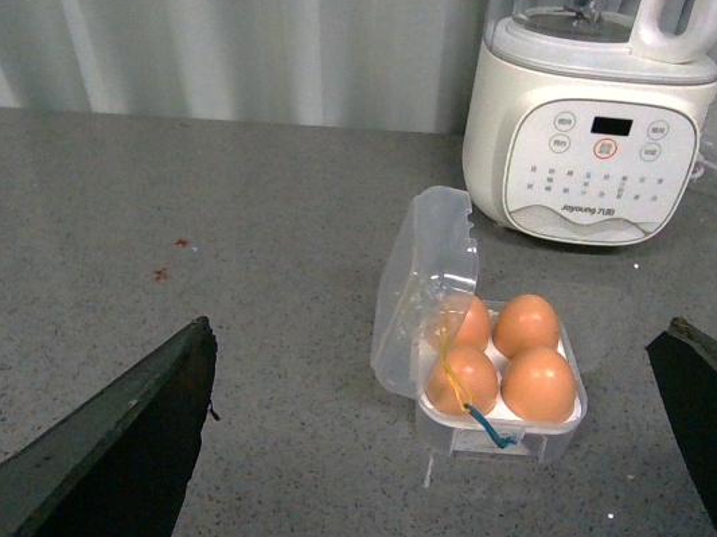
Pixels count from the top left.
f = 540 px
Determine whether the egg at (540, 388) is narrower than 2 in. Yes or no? yes
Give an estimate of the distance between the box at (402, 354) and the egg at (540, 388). 3.3 in
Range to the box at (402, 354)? 11.2 in
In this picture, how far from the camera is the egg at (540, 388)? 11.9 in
